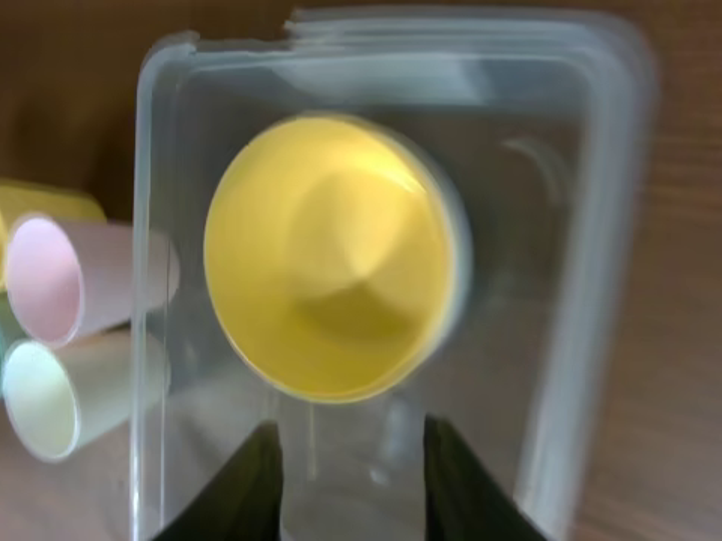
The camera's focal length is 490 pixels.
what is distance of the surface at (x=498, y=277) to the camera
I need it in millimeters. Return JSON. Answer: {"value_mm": 242}
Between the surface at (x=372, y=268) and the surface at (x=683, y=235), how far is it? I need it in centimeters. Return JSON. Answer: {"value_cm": 13.5}
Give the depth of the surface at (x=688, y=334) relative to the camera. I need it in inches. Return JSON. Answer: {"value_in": 8.3}
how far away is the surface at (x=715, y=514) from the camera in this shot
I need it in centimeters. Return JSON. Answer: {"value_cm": 21.4}
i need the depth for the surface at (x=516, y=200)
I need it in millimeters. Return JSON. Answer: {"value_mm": 235}
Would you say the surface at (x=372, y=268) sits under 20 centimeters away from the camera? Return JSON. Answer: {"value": false}
